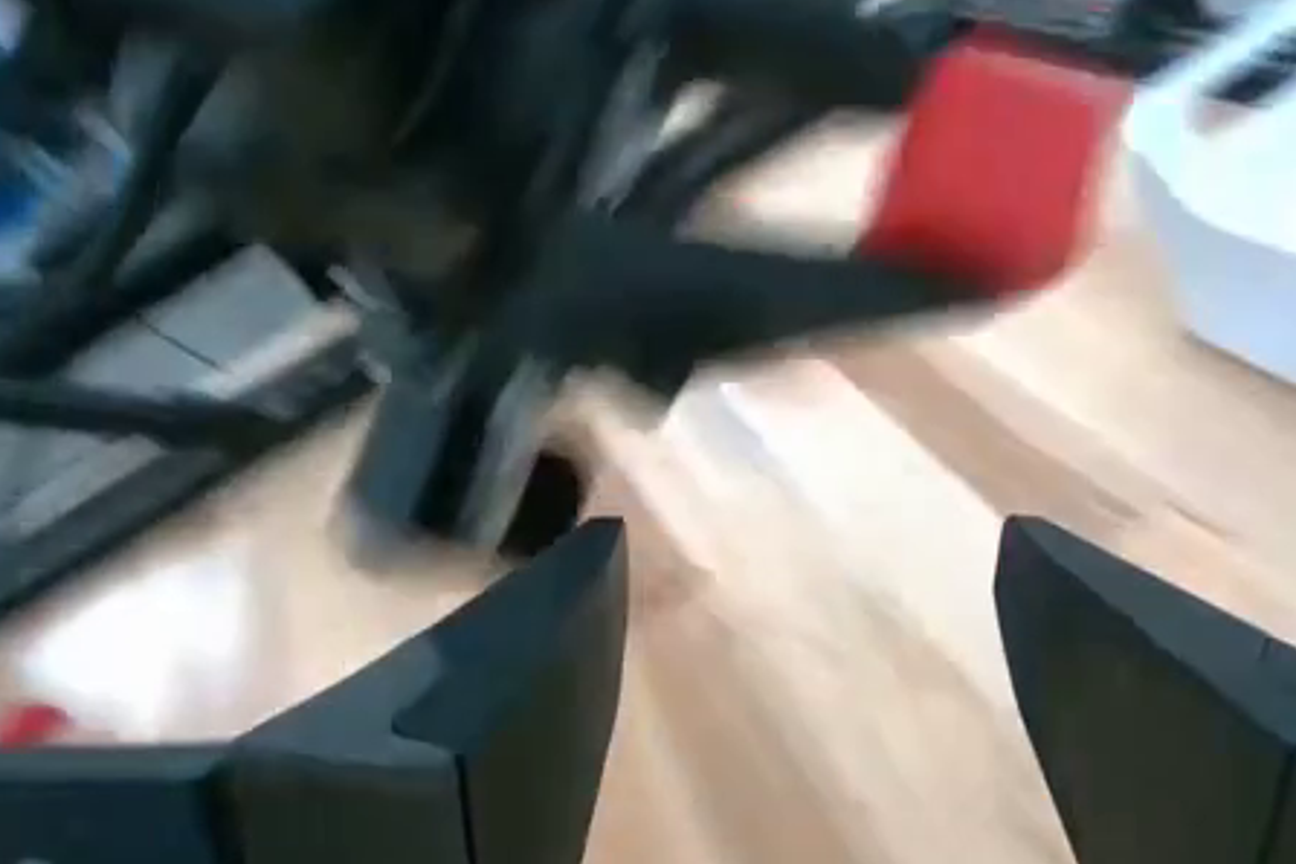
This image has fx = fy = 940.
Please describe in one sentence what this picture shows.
The picture is a motion-blurred view past two dark gripper jaws towards dark mechanical equipment and a red block, with a light wood-coloured surface below.
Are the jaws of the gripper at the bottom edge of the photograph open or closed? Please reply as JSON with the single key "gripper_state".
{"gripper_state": "open"}
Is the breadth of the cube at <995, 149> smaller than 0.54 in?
no
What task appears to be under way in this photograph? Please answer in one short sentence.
Robotic grippers appear to be handling a red block above a wooden surface.
